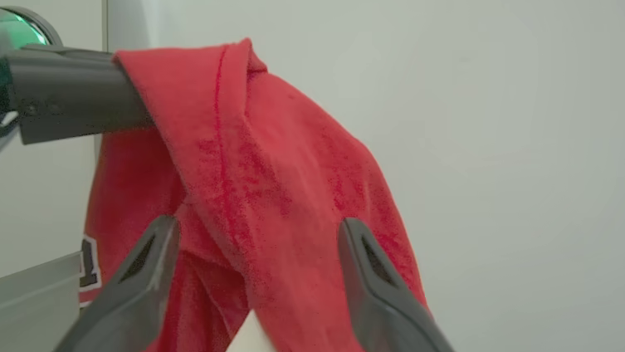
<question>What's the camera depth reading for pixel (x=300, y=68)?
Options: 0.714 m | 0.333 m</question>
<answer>0.714 m</answer>
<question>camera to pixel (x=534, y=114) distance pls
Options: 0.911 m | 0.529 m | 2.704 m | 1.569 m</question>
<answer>0.529 m</answer>
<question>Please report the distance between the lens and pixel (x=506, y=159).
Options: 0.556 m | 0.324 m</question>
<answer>0.556 m</answer>
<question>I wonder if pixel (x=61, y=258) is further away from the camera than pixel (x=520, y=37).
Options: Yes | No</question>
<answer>Yes</answer>
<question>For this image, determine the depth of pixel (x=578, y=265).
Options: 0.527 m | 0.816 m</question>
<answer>0.527 m</answer>
